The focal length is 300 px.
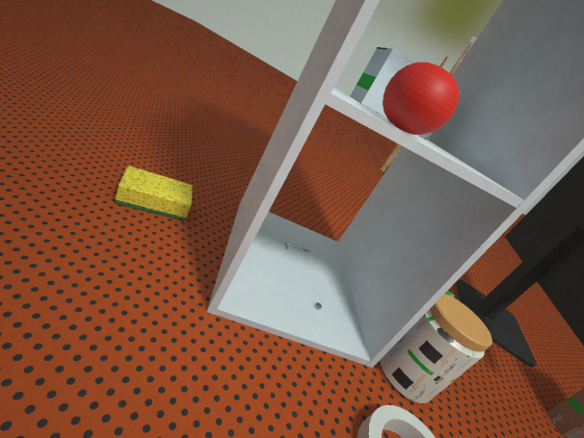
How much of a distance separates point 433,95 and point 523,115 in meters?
0.16

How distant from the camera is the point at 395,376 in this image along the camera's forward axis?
0.41 metres

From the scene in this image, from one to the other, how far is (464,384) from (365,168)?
1206mm

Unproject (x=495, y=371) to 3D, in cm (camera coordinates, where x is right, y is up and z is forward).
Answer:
(38.1, -28.5, 57.6)

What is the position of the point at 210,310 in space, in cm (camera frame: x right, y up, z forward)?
(-10.0, -11.2, 37.3)

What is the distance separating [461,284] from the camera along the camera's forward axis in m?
0.83

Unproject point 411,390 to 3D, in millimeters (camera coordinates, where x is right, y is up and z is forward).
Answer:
(155, -224, 402)

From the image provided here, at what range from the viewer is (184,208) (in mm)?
486

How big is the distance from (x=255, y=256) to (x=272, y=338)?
14.5cm

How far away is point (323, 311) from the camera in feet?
1.52

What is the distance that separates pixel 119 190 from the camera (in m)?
0.45

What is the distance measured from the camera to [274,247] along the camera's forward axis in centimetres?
54.4

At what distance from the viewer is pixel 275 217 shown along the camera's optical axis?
64.3 cm

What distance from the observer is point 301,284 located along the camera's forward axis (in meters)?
0.49

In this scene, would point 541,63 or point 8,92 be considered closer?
point 541,63

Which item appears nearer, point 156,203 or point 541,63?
point 541,63

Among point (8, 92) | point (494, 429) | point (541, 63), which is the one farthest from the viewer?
point (8, 92)

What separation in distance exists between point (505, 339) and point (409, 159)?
0.48 metres

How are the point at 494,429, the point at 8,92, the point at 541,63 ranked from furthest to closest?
the point at 8,92 > the point at 494,429 > the point at 541,63

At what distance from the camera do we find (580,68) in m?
0.31

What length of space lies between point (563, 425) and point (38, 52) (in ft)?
4.58

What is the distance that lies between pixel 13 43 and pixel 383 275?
1049 millimetres
